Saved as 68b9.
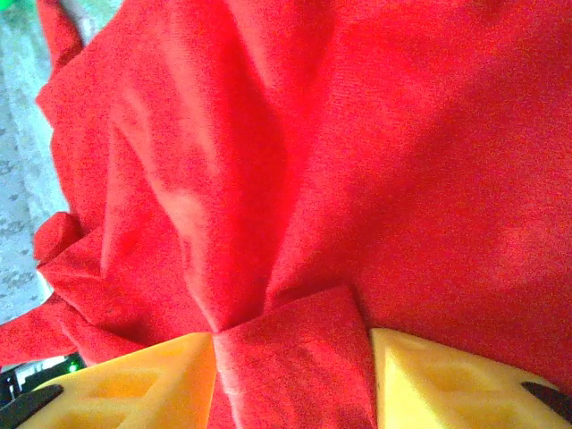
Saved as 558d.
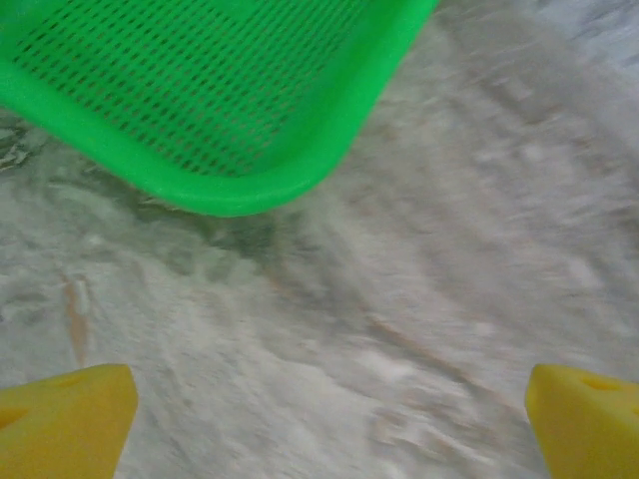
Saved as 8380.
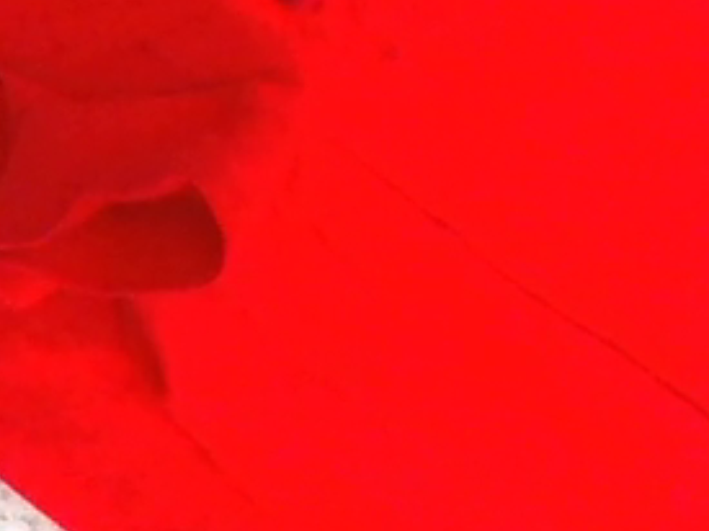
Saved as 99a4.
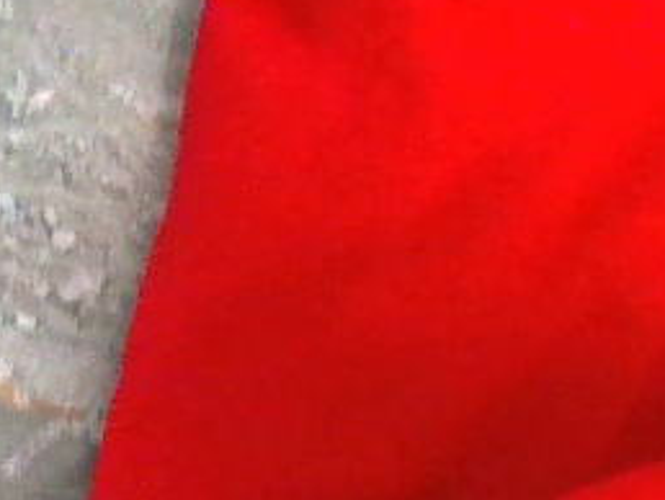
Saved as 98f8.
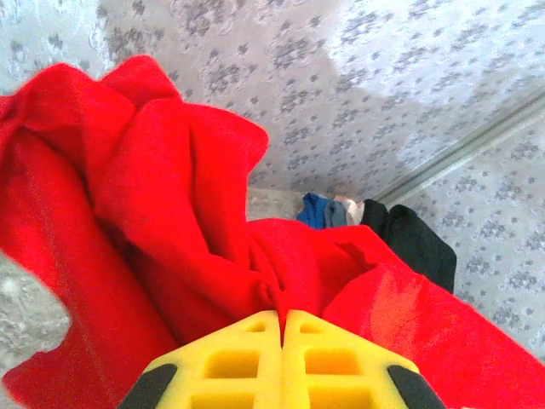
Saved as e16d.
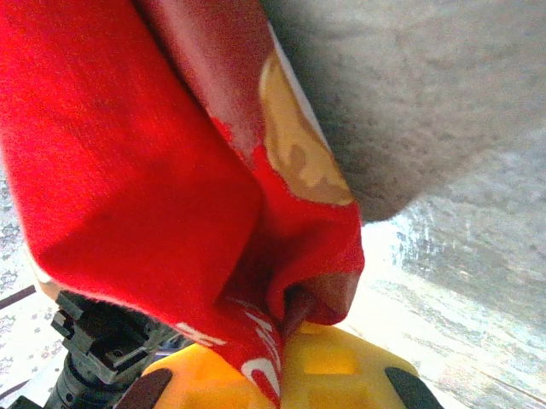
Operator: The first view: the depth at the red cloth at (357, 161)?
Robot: 82 millimeters
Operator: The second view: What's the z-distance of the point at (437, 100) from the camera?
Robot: 337 millimeters
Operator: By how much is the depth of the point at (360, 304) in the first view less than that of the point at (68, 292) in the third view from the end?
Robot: 63 millimeters
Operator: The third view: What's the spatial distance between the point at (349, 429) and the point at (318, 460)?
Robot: 9 millimeters
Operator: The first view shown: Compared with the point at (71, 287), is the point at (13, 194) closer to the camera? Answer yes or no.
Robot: no
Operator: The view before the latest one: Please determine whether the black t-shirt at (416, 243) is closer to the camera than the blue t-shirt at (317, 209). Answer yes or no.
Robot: yes
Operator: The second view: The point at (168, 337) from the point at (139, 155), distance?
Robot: 117 millimeters
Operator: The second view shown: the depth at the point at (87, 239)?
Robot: 231 millimeters
